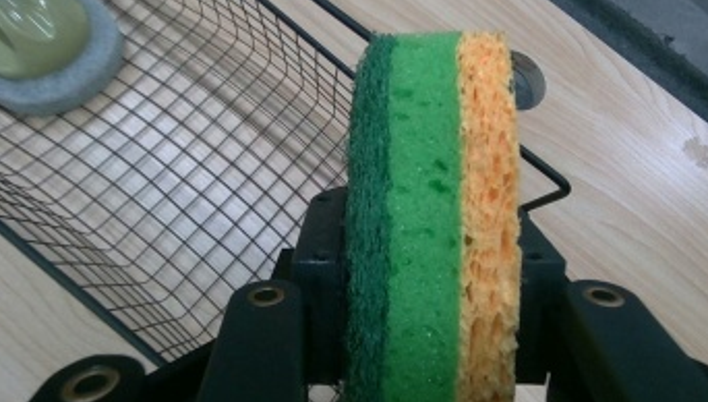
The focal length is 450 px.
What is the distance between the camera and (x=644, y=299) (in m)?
0.288

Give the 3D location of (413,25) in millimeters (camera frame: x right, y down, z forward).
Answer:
(42, -125, 318)

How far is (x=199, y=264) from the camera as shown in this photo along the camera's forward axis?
0.248 metres

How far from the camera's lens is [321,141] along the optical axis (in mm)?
280

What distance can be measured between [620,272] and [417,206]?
28.2cm

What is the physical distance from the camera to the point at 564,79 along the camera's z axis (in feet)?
1.074

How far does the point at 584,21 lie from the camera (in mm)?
1136

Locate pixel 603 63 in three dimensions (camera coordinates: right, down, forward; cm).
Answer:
(19.3, -10.7, 33.8)

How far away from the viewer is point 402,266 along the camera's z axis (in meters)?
0.067

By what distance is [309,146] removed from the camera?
27.8 cm

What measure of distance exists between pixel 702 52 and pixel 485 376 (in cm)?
151.2

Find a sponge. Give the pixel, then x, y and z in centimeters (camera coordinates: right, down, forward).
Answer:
[433, 226], at (1.2, 0.4, 6.7)

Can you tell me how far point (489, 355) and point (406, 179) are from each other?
0.029m

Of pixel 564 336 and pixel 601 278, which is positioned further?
pixel 601 278

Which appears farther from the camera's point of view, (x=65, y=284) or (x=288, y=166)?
(x=288, y=166)

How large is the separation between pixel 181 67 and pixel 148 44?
25mm

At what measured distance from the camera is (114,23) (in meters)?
0.263

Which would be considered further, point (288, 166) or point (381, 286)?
point (288, 166)
